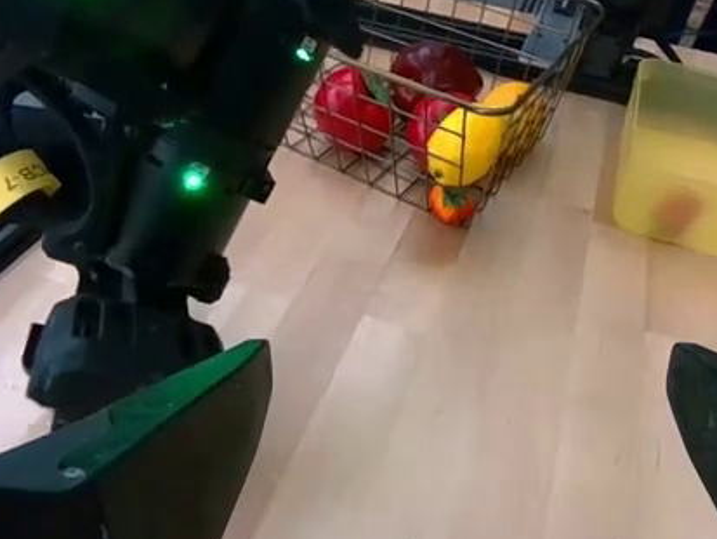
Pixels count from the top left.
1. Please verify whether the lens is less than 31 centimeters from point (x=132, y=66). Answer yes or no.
Yes.
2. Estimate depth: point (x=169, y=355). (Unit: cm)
Its depth is about 22.4 centimeters.
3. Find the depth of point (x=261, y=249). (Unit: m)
Looks like 0.417 meters.
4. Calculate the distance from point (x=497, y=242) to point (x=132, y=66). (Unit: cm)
29.9 centimeters or so.
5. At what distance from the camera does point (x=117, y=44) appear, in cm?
About 17.2 centimeters from the camera.
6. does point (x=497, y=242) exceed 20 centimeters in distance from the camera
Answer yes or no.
Yes.
